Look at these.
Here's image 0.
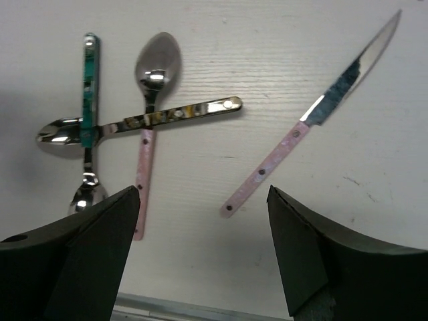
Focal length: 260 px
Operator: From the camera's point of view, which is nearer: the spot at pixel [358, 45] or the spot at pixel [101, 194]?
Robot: the spot at pixel [358, 45]
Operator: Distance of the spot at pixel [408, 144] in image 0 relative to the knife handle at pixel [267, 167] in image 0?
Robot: 12cm
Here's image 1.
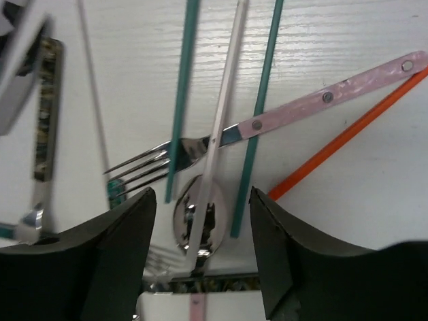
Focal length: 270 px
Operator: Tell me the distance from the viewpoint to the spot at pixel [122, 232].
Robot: 9cm
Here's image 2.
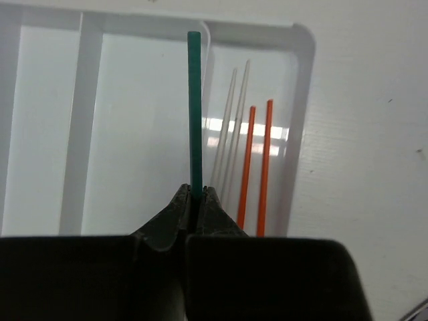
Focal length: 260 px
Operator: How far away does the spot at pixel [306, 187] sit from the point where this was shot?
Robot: 22cm
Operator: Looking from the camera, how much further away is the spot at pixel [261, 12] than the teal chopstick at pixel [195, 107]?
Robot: 10cm
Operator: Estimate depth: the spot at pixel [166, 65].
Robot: 23cm
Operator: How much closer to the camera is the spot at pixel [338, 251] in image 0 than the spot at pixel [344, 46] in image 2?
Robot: 15cm
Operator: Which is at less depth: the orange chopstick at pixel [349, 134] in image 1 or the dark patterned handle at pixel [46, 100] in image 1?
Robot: the orange chopstick
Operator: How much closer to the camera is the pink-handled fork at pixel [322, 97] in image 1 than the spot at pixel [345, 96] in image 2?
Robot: 5cm
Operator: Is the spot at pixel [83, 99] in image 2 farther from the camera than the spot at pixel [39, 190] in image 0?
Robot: no
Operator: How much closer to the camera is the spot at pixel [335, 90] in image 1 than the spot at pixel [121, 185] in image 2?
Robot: 7cm
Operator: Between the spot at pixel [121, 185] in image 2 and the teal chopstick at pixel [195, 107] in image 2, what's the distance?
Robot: 15cm
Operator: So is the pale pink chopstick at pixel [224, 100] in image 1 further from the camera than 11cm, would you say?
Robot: yes
